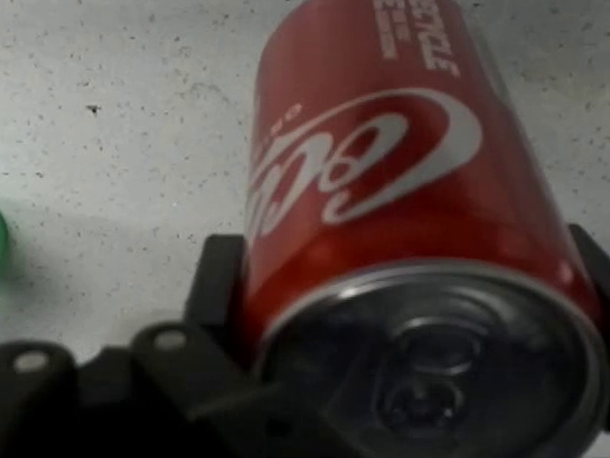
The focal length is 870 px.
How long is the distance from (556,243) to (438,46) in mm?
52

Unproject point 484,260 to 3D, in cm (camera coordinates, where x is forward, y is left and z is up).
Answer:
(12.2, -2.4, -0.4)

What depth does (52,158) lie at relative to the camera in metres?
0.470

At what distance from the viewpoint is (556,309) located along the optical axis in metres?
0.127

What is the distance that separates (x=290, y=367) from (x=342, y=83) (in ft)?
0.181

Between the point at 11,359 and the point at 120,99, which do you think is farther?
the point at 120,99

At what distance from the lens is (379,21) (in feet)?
0.575

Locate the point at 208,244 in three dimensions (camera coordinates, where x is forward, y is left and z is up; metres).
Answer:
(0.157, 0.018, -0.003)

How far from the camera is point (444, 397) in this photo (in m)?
0.135

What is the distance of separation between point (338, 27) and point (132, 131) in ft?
0.989

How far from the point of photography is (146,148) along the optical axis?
0.465m

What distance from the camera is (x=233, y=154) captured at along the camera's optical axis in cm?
46.6

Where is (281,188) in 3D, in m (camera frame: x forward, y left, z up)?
(0.144, 0.004, 0.007)

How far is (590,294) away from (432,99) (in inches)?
1.64

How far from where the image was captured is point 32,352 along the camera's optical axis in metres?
0.115

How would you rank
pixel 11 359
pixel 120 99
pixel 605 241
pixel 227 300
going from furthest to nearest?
pixel 605 241 > pixel 120 99 > pixel 227 300 > pixel 11 359

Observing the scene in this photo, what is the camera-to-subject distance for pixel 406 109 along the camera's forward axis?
0.147 m

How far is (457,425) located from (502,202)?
0.116 ft

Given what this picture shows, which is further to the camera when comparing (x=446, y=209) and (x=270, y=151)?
(x=270, y=151)

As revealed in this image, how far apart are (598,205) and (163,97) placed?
0.792 feet

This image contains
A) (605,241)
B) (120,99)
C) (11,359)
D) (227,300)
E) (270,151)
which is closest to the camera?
(11,359)

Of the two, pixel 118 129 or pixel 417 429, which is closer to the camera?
pixel 417 429

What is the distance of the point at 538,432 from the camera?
13.9 centimetres
